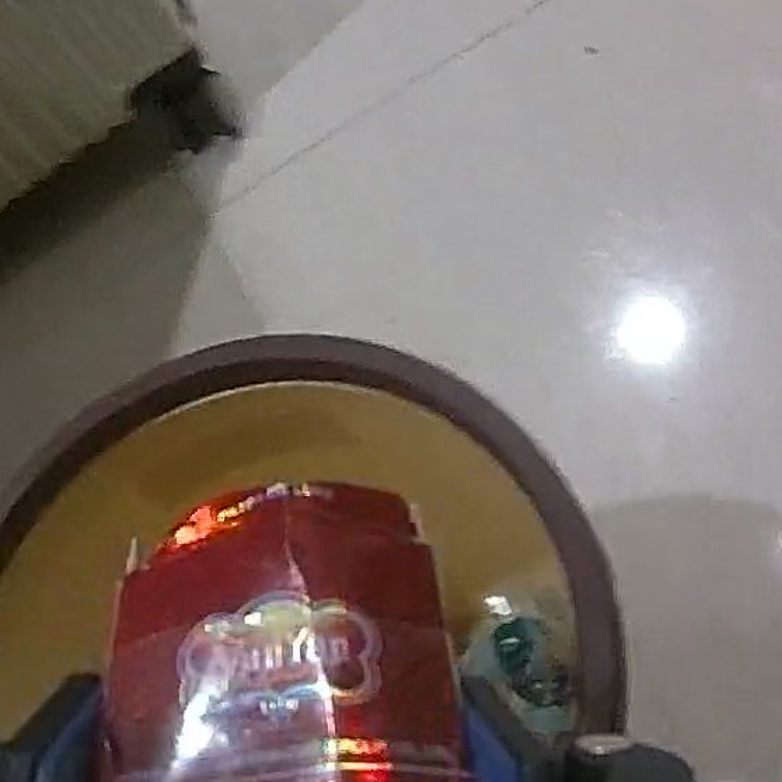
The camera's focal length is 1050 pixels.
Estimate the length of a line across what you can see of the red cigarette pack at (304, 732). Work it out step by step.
Actual size ≈ 4.5 cm
Opposite edges: (104, 732), (465, 732)
Size in the image = 465 − 104 = 361 px
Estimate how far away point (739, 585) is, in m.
0.506
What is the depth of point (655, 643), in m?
0.514
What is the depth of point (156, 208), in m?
0.818
